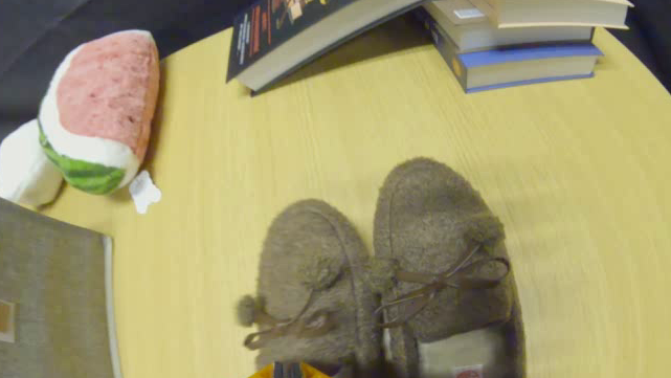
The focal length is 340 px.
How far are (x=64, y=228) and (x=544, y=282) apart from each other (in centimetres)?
43.8

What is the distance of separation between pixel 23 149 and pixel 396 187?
550mm

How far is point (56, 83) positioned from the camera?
0.980 feet

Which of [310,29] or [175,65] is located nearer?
[310,29]

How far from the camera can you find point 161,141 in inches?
15.32

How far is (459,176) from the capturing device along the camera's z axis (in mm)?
212

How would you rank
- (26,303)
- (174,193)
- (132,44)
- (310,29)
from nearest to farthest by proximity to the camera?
(26,303) < (310,29) < (174,193) < (132,44)

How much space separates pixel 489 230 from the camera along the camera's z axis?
0.505 feet

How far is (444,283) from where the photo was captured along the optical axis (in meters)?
0.161

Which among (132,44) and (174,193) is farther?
(132,44)

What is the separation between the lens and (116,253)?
322 mm

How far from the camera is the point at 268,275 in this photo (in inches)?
8.85

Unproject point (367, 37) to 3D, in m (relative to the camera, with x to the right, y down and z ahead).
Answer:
(0.045, -0.216, 0.378)

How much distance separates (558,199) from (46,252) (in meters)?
0.457

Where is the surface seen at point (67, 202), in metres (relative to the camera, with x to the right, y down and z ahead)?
(-0.408, 0.013, 0.398)

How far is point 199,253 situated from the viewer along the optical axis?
29.3cm

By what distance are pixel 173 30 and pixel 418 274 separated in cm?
66.3

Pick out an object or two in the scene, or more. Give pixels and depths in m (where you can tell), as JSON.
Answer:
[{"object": "bench", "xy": [602, 193]}, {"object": "storage box", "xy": [37, 324], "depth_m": 0.182}]
